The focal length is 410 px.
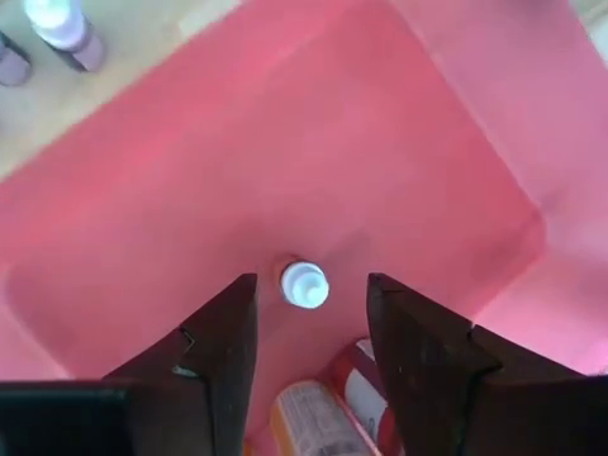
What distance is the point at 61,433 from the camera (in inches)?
1.30

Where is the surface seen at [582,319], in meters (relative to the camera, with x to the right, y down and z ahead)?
(0.125, 0.041, 0.191)

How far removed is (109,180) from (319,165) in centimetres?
9.8

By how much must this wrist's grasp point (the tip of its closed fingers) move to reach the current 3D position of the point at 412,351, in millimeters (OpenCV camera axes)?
(16, 5, -30)

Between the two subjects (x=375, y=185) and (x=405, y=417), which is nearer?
(x=405, y=417)

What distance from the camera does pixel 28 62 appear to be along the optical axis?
17.1 cm

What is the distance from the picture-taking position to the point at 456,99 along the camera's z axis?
0.218 metres

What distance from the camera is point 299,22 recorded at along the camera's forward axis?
199 mm

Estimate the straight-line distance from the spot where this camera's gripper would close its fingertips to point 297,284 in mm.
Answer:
50

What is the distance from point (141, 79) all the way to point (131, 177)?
45 mm

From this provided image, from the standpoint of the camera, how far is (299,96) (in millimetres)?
200

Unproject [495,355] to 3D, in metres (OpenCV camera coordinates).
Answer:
(0.030, 0.020, 0.066)

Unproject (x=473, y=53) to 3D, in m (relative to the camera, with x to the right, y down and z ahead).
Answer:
(0.087, -0.090, 0.216)

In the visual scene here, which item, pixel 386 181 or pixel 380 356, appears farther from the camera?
pixel 386 181

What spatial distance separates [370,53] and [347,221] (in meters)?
0.084

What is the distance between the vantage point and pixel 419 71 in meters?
0.213

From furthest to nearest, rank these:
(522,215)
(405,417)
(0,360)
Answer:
(522,215) → (0,360) → (405,417)

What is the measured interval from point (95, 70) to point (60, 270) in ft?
0.299

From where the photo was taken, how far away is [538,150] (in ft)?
0.727

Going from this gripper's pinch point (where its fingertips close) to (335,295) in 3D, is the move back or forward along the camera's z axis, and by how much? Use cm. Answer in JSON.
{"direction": "forward", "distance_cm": 9.7}

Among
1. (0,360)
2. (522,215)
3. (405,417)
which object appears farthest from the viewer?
(522,215)

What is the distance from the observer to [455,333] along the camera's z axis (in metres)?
0.073

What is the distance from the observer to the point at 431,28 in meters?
0.211

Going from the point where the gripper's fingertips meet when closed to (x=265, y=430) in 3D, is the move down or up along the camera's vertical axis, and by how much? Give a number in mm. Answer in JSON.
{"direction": "down", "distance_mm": 80}

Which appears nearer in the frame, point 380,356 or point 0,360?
point 380,356

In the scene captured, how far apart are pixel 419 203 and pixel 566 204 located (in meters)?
0.082

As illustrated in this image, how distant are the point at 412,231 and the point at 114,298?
5.83 inches
